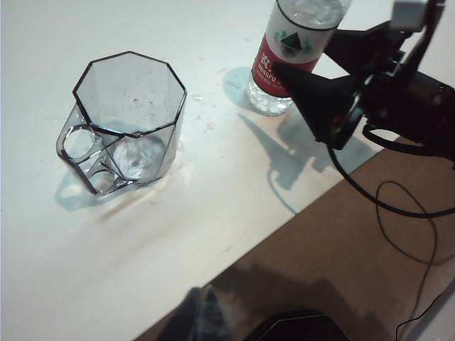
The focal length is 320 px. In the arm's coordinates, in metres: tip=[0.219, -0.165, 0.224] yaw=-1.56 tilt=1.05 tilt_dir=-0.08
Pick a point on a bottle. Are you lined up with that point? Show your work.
Bottle: pixel (302, 25)
Spot straight below the gripper: (180, 340)
Error right in the image: about 0.078 m
Error up in the image: about 0.242 m
Image right, in the arm's axes = (cos(yaw), sin(yaw)) = (cos(-1.56), sin(-1.56)) = (0.011, -1.000)
Image up, in the arm's axes = (-sin(yaw), cos(yaw)) = (1.000, 0.011)
Move = error right * image right + error up * image up = 0.078 * (0.011, -1.000) + 0.242 * (1.000, 0.011) = (0.243, -0.075) m
Target = tip + move = (0.219, -0.165) + (0.243, -0.075) = (0.462, -0.240) m
Distance to move = sqrt(0.243^2 + (-0.075)^2) = 0.254 m
Lined up (within 0.02 m)? 0.254 >= 0.02, so no
